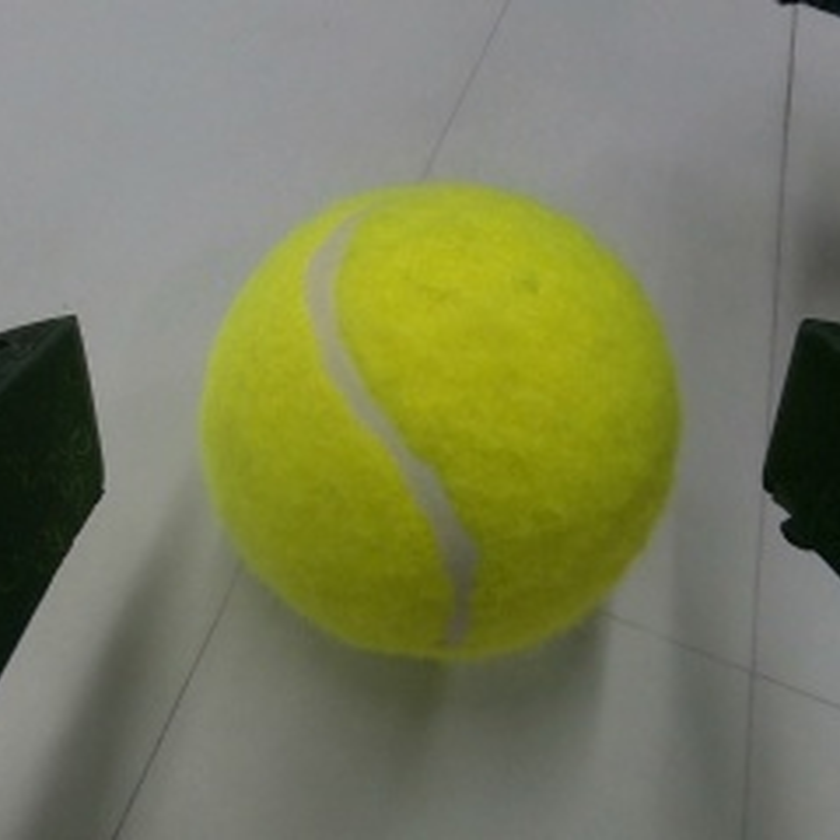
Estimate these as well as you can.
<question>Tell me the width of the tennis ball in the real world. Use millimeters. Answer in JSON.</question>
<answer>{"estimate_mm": 59}</answer>
